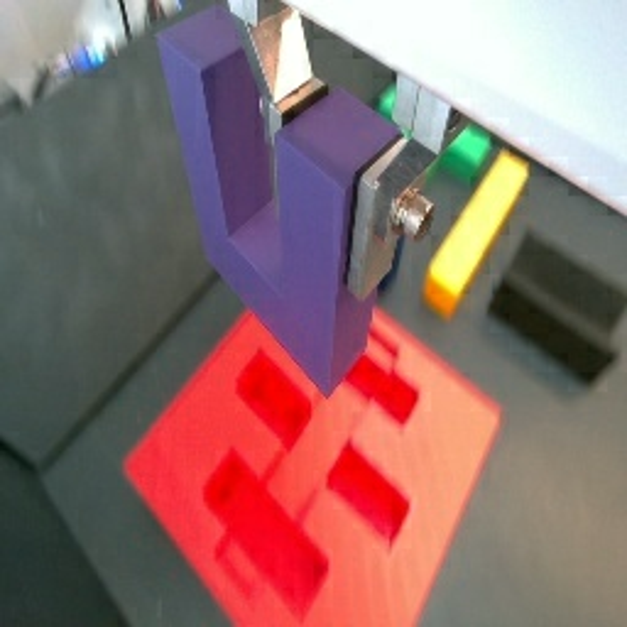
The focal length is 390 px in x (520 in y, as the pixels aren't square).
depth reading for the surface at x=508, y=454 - 37.1 centimetres.
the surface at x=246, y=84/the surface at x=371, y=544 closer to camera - The surface at x=246, y=84.
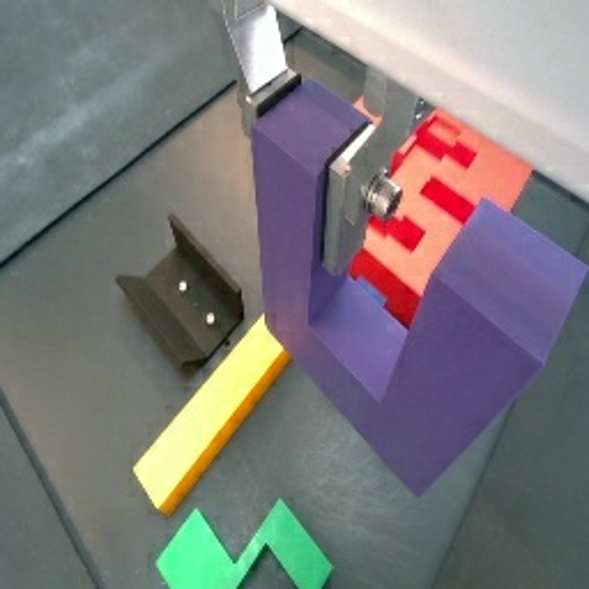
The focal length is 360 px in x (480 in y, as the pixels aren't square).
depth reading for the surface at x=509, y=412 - 38.3 centimetres.
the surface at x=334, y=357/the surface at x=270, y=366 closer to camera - The surface at x=334, y=357.
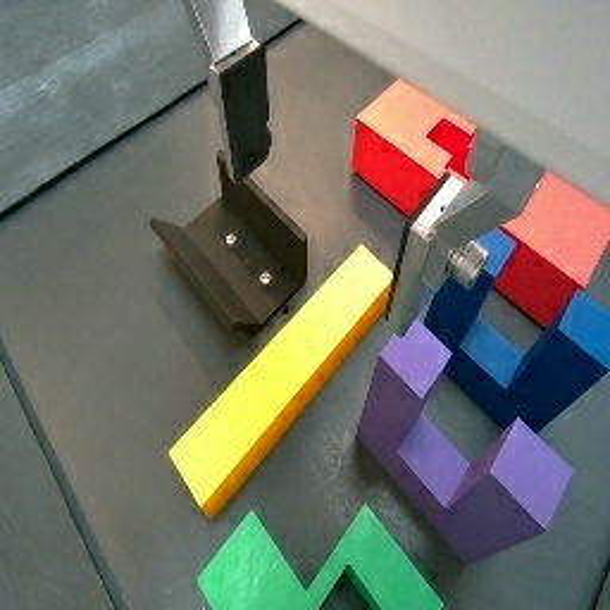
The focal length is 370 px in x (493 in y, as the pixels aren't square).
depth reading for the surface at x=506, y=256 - 23.8 centimetres.
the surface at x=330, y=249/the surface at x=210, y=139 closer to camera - The surface at x=330, y=249.
